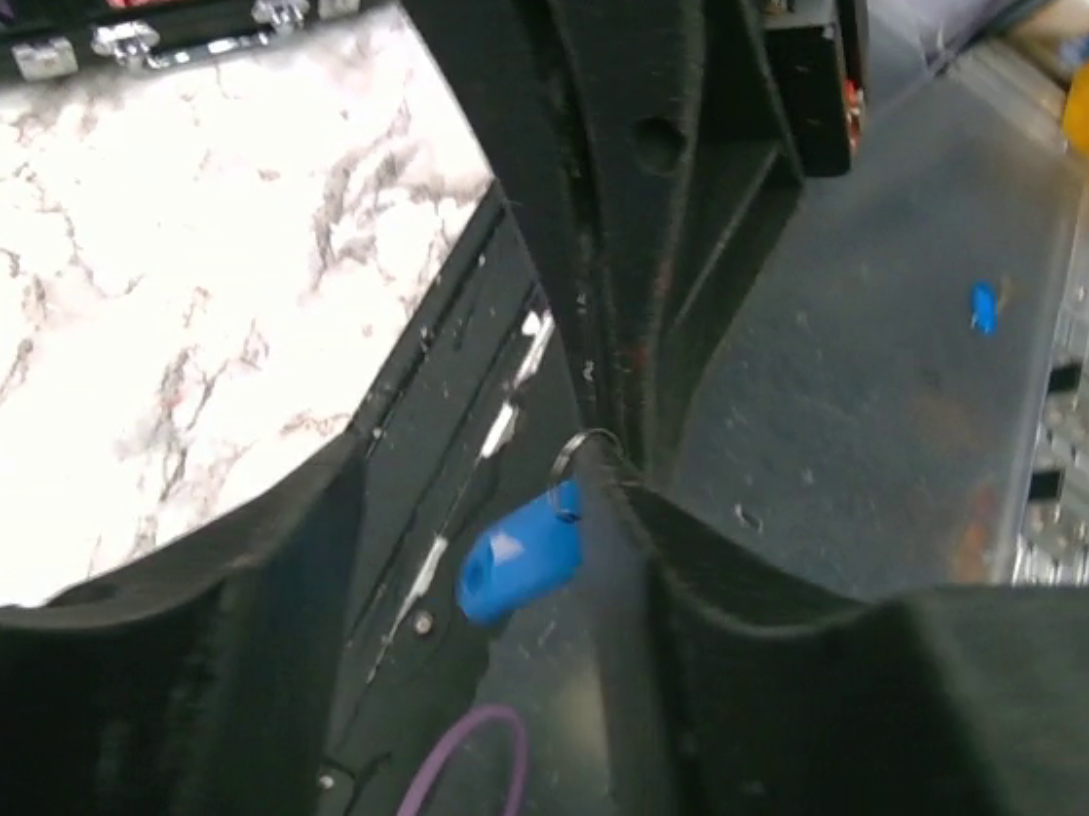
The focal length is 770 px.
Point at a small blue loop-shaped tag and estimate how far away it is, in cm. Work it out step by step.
Position in the image: (526, 554)
Edges: (502, 518), (544, 595)
Size in the image = √((544 - 502)² + (595 - 518)²) = 88 px
True size ≈ 1.8 cm
Distance from the camera = focal length × true size / size in the image = 770 × 1.8 / 88 = 15.8 cm
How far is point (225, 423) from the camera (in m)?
0.438
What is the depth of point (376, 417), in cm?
47.1
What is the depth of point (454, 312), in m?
0.506
